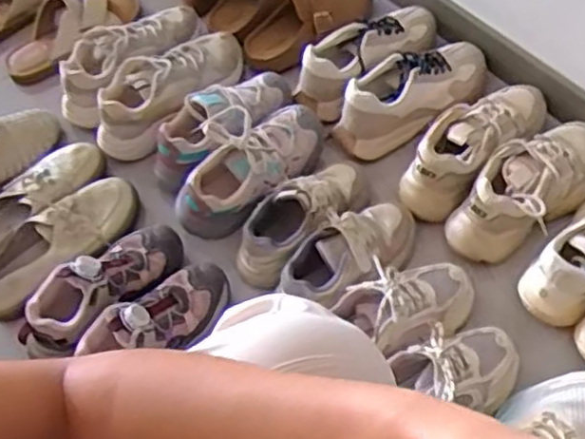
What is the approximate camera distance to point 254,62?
1.146 metres

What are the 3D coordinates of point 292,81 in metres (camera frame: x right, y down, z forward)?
(-0.001, -0.212, 1.088)

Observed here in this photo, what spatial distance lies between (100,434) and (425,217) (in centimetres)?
65.1

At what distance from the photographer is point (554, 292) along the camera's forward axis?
31.56 inches

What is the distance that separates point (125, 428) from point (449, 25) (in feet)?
2.846

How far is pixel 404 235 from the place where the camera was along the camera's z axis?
928 mm

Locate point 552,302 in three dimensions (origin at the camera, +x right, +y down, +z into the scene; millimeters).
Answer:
(302, 97, 812)

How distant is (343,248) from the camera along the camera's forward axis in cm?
88.3

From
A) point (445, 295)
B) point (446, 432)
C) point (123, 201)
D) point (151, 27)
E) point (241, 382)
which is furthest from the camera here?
point (151, 27)

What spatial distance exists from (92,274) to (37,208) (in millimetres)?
171

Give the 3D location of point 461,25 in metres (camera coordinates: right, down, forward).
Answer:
(0.249, -0.287, 1.040)

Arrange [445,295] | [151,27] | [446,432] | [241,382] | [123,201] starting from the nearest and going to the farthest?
[446,432] → [241,382] → [445,295] → [123,201] → [151,27]

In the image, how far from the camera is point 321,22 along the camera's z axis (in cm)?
107.8

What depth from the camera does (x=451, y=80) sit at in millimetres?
1016

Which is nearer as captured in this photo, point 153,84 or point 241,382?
point 241,382

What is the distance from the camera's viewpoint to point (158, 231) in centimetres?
93.8

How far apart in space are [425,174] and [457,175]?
0.131 feet

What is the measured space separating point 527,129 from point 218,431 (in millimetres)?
744

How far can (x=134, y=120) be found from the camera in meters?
1.018

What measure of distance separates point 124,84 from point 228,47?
18.1cm

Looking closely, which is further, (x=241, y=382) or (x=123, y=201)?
(x=123, y=201)

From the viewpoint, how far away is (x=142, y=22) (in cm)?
113.4

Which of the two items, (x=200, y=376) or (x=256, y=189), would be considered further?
(x=256, y=189)
